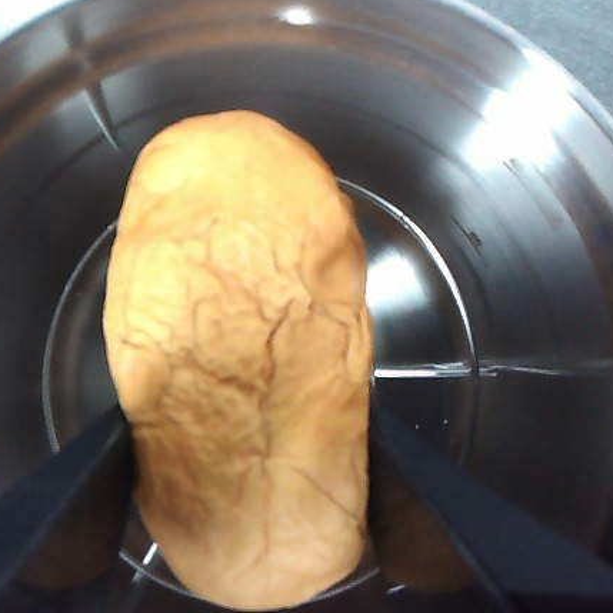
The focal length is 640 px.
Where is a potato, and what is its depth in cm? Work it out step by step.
Location: (240, 356)
Endpoints: (110, 371), (371, 350)
Apparent size = √((371 - 110)² + (371 - 350)²) = 262 px
Real size ≈ 4.6 cm
Depth = focal length · real size / apparent size = 640 · 4.6 / 262 = 11.2 cm
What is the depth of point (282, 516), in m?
0.108
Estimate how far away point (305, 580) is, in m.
0.109
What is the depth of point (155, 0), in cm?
11.4
